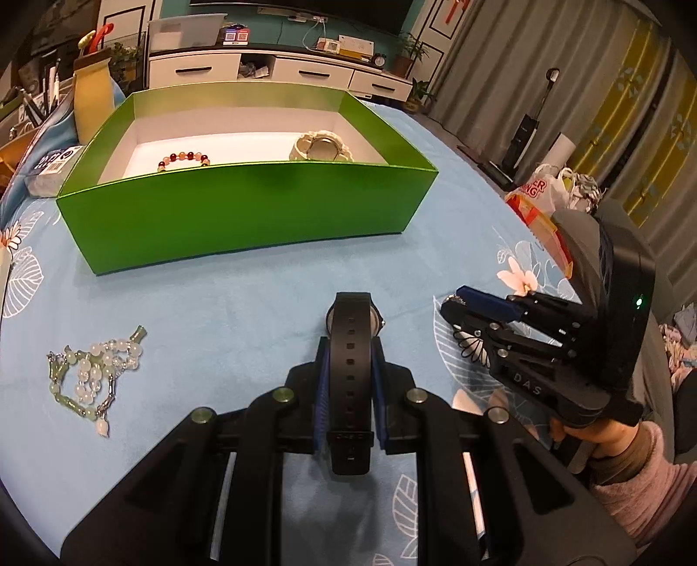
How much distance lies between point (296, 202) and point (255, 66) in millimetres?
1905

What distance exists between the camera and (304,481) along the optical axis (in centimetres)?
10.9

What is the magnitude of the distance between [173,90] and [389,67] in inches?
94.46

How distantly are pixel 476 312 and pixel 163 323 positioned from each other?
21.6 cm

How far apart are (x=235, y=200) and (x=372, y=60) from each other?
2349mm

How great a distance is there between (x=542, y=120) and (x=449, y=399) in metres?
2.427

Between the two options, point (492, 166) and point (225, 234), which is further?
point (492, 166)

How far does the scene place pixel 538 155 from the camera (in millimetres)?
1635

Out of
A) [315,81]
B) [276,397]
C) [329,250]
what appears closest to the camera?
[276,397]

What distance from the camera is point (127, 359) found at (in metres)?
0.111

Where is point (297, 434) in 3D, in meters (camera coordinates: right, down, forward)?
(-0.014, 0.044, 0.065)

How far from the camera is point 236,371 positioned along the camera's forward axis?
5.34 inches

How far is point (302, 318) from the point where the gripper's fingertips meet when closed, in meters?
0.049

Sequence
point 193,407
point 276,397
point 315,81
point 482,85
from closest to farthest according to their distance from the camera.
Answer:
point 276,397, point 193,407, point 315,81, point 482,85

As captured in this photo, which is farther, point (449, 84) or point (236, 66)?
point (449, 84)

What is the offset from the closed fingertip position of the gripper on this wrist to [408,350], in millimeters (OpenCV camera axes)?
(42, 17, 48)

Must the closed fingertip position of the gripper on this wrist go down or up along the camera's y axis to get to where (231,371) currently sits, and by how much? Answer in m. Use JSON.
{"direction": "down", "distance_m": 0.019}

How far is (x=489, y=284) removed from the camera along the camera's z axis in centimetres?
25.4

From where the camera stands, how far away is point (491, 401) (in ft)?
0.559

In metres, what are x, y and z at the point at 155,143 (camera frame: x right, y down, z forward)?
(-0.234, -0.161, 0.231)

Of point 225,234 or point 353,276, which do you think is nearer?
point 225,234

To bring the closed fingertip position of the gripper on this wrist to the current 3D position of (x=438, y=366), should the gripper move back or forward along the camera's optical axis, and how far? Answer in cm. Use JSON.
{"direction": "forward", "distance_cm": 4.7}

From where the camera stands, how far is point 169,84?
1.049m

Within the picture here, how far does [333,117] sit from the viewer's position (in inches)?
12.69

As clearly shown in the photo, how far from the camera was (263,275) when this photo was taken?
180 millimetres

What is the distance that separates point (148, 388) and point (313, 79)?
204.1 cm

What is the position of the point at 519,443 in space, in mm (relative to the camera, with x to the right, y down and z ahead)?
(46, 45, 50)
